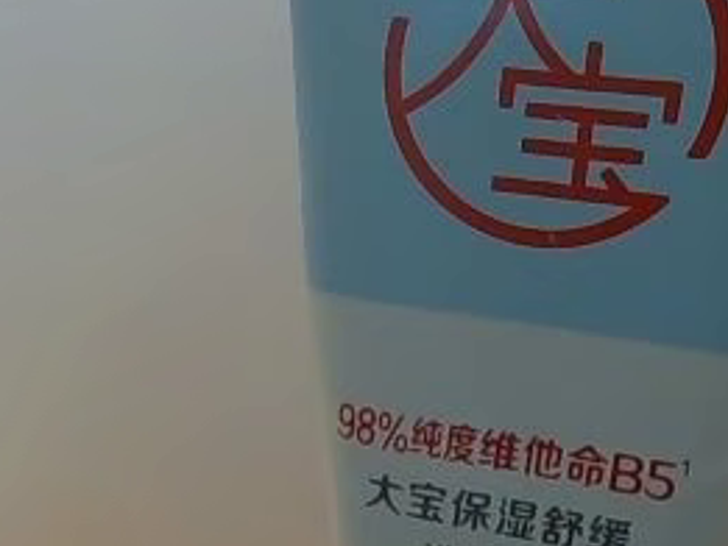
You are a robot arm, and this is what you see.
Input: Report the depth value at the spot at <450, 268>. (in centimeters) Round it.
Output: 10
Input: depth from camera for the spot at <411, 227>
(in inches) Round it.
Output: 4
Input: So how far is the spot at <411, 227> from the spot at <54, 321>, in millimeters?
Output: 415
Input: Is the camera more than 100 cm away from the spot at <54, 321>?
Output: No.
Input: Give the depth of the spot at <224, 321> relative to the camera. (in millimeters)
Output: 474
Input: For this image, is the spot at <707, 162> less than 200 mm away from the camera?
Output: Yes.
